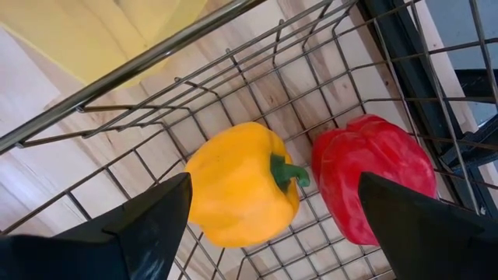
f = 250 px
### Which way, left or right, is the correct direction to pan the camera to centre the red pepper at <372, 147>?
right

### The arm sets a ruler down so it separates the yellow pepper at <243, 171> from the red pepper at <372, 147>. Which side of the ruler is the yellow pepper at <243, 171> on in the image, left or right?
left

